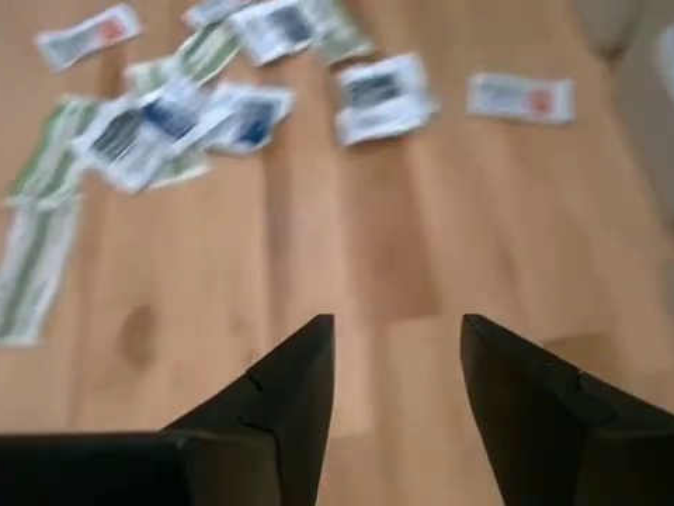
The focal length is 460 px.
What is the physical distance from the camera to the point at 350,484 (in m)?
0.194

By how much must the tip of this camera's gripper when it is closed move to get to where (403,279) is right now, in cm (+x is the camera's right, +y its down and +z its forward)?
(1.8, -0.5, 12.4)

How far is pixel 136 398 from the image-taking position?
0.701ft

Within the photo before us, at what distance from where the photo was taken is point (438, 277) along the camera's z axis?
0.232 m

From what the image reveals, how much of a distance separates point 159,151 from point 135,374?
0.127m

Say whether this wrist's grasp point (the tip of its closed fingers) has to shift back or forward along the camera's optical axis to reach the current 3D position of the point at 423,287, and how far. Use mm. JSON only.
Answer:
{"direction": "forward", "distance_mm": 122}

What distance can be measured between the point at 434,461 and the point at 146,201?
0.658 feet

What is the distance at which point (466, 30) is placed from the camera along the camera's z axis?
1.006 ft

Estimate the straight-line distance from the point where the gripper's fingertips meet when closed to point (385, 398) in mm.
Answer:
111

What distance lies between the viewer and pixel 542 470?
2.63 inches

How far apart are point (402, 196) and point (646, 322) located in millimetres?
140

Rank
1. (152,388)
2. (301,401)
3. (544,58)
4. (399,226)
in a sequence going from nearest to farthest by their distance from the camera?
(301,401)
(152,388)
(399,226)
(544,58)

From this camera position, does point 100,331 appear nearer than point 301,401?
No

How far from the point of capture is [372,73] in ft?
0.928

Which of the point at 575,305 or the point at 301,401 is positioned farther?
the point at 575,305

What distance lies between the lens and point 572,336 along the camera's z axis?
0.711ft

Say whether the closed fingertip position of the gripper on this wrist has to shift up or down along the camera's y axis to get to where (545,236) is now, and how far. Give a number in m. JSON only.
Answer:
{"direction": "up", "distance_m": 0.028}

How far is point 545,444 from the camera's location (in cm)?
6.5

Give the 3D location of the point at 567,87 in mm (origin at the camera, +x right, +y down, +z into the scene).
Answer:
(148, -106, 283)

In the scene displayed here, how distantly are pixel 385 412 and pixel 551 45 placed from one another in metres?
0.263

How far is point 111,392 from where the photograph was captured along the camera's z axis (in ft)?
0.705

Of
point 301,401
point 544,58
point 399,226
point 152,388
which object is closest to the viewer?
point 301,401

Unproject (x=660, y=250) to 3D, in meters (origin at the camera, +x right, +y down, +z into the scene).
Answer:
(0.174, -0.001, 0.234)

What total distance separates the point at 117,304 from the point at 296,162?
0.122 meters

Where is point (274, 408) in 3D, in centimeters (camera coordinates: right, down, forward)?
(-0.9, 2.1, 6.3)

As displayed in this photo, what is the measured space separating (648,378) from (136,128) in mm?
305

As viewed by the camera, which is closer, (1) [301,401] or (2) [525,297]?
(1) [301,401]
